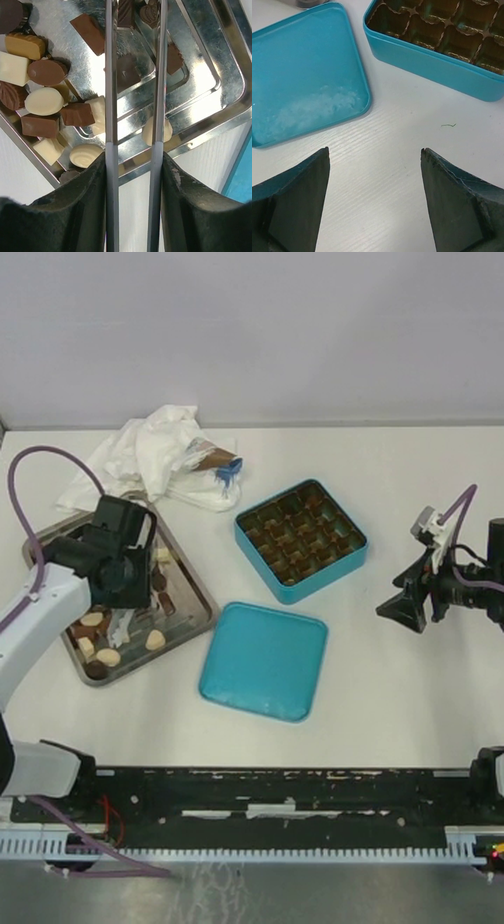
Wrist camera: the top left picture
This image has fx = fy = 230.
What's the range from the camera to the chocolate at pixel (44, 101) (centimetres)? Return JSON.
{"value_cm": 22.4}
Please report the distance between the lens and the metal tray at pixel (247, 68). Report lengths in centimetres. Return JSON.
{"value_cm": 21.1}
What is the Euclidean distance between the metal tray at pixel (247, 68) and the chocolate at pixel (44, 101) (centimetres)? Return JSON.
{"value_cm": 19.8}
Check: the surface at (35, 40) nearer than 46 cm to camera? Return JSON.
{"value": true}
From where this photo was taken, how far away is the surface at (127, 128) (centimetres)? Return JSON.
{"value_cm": 24.7}
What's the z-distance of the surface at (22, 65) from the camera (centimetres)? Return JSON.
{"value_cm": 21.3}
